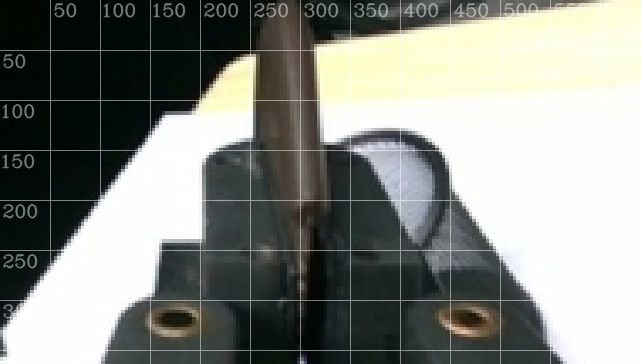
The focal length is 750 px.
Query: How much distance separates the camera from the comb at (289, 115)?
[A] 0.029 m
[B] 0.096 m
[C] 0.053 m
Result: B
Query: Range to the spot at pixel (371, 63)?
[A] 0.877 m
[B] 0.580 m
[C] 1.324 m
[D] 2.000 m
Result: B
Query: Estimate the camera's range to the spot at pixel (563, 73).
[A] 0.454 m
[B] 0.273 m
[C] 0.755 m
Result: A
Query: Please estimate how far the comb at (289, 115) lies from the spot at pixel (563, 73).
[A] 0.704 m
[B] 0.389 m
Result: B
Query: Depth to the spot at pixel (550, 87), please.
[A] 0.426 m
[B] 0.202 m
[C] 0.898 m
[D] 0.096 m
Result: A
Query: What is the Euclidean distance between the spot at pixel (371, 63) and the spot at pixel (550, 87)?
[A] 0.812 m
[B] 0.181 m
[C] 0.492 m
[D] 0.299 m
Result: B
